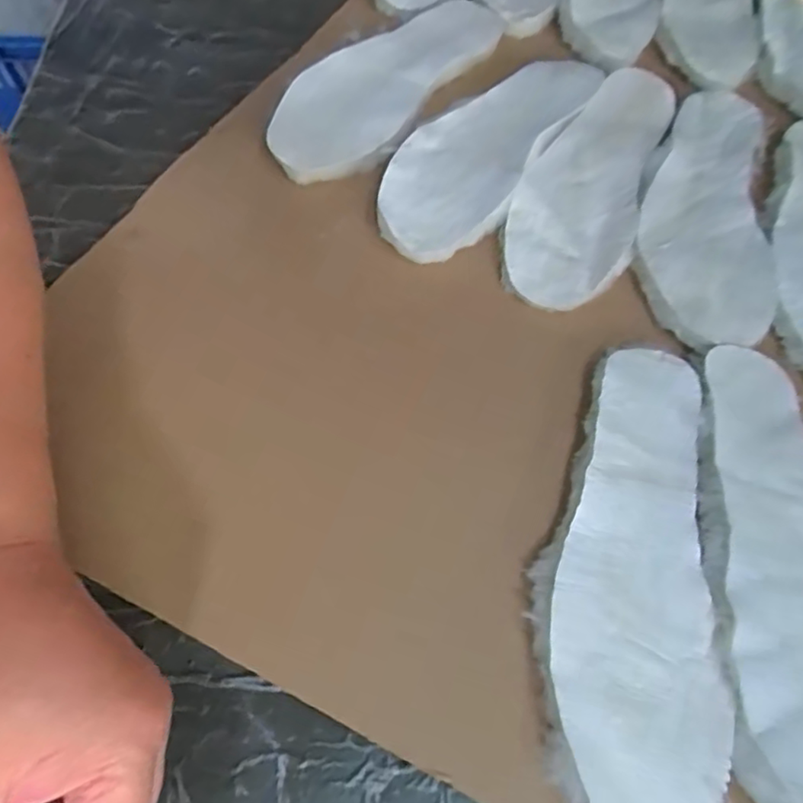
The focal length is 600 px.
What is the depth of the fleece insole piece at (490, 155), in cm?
44.5
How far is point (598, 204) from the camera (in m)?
0.43
